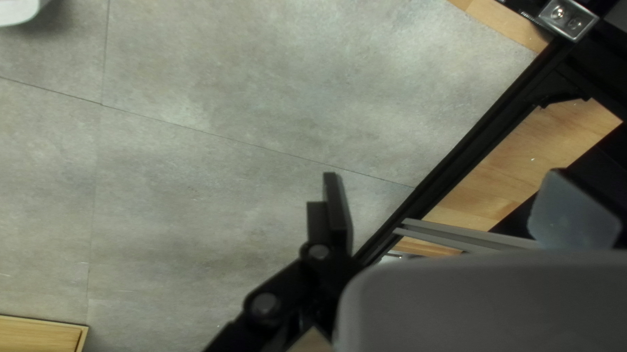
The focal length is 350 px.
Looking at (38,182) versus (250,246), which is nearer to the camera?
(38,182)

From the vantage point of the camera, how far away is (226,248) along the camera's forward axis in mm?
417

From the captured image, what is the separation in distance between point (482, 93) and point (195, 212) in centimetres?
29.7

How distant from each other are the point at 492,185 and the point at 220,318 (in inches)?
16.79

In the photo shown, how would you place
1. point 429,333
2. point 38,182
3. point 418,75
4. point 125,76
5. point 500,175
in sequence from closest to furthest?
point 429,333
point 125,76
point 418,75
point 38,182
point 500,175

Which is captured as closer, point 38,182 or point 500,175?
point 38,182

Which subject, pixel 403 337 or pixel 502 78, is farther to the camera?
pixel 502 78

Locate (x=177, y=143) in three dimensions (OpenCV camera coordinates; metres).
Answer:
(-0.115, -0.030, 0.303)

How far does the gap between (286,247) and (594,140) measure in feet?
1.159

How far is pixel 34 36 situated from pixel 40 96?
4.7 centimetres

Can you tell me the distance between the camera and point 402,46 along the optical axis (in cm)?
26.5

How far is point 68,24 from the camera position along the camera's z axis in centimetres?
22.6

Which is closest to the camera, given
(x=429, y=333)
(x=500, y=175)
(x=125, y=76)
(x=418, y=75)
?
(x=429, y=333)

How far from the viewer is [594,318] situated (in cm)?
6.7

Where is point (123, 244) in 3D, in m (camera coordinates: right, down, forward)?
(-0.208, 0.074, 0.390)

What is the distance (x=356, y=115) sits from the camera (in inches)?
11.98

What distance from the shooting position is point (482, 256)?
3.25 inches

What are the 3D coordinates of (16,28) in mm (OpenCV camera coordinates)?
(-187, -96, 224)

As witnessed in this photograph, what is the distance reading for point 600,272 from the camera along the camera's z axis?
0.251ft

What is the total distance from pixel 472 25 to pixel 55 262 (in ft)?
1.571

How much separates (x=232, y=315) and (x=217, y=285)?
0.096m

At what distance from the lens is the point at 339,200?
126mm

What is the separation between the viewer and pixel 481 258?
82mm
